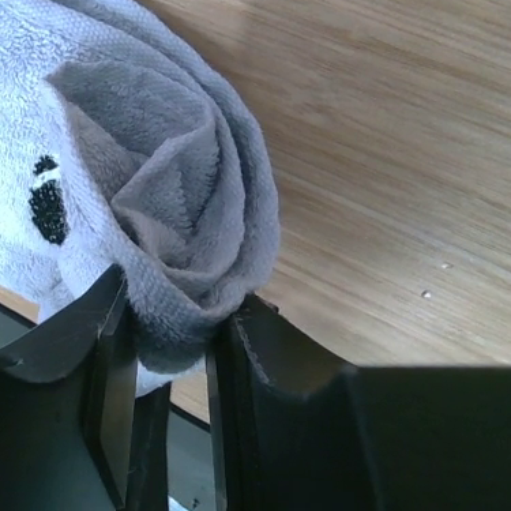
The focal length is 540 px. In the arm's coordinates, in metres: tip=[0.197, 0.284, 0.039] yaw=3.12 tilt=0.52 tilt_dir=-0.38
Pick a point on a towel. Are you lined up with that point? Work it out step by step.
Towel: pixel (68, 143)
Going straight down, the gripper lands at: (213, 206)
Error right in the image: about -0.027 m
Error up in the image: about 0.033 m
Image right, in the arm's axes = (cos(yaw), sin(yaw)) = (cos(3.12), sin(3.12)) = (-1.000, 0.022)
Image up, in the arm's axes = (-sin(yaw), cos(yaw)) = (-0.022, -1.000)
Move = error right * image right + error up * image up = -0.027 * (-1.000, 0.022) + 0.033 * (-0.022, -1.000) = (0.026, -0.034) m
New position = tip + move = (0.197, 0.284) + (0.026, -0.034) = (0.223, 0.250) m
Length of the move = sqrt(0.026^2 + (-0.034)^2) = 0.043 m
Lined up (within 0.02 m)? 0.043 >= 0.02, so no
